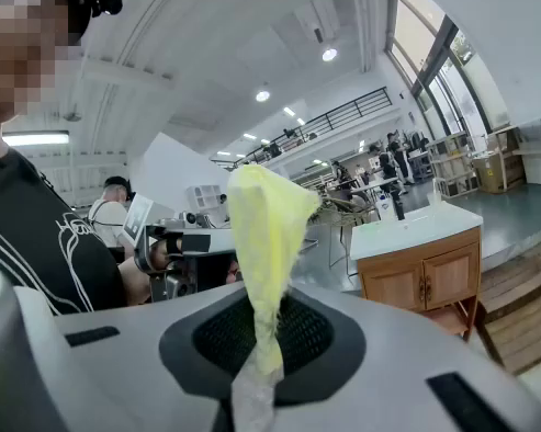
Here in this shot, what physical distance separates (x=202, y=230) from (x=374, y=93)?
7.336m

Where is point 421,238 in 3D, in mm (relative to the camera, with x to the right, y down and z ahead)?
(609, 105, 535)

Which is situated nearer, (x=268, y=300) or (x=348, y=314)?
(x=348, y=314)

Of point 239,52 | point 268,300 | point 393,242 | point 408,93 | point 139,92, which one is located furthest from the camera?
point 408,93

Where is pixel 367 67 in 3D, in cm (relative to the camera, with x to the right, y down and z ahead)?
(356.2, -530.5, 413.2)

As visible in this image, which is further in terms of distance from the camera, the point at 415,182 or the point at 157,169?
the point at 415,182

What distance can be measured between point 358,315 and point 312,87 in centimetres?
720.0

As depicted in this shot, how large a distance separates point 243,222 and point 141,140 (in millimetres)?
3106

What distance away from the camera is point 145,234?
17.3 centimetres

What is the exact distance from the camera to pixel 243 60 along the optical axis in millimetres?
3241

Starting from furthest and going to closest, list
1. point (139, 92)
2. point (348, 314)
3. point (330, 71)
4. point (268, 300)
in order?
point (330, 71), point (139, 92), point (268, 300), point (348, 314)

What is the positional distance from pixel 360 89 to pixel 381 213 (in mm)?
6605

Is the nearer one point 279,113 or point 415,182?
point 415,182

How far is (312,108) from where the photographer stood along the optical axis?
561.7 centimetres

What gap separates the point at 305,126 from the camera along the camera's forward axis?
599.6 cm

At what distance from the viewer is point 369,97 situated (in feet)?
15.279

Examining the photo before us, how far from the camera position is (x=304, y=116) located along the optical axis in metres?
5.821

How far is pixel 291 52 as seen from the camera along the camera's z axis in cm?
336.3

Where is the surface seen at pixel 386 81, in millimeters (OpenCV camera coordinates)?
(4094, -4562, 3961)

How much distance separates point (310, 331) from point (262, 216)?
6.4cm

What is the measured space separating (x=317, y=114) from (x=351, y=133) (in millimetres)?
1512

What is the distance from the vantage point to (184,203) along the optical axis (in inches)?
135.88

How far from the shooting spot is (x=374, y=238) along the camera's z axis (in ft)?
2.480
